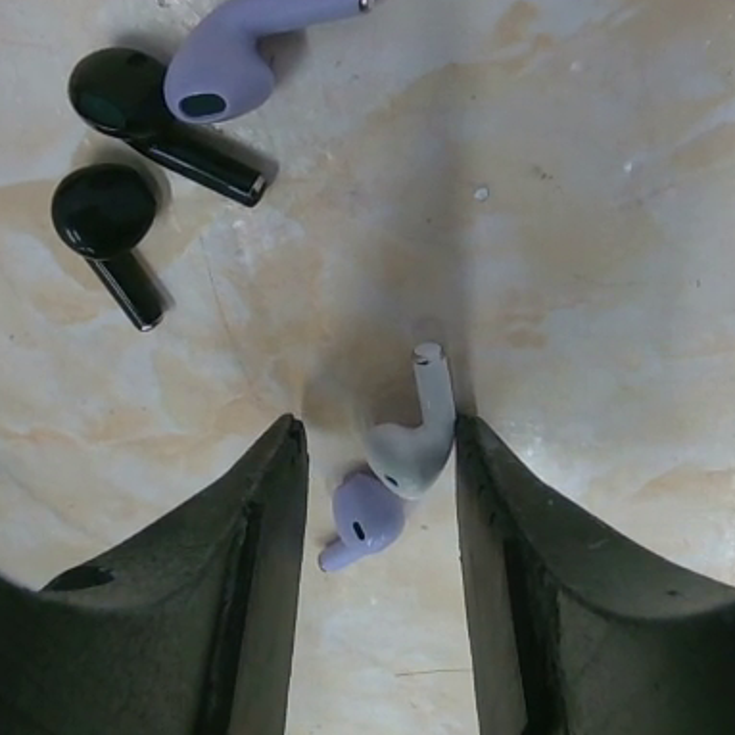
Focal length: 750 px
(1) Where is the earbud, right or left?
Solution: left
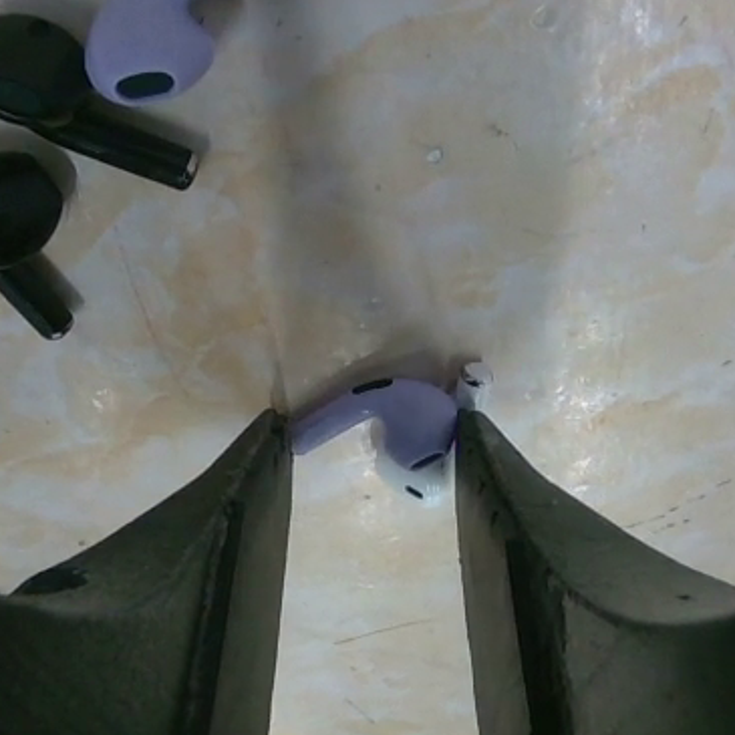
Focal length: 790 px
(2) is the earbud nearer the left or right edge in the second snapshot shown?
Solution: left
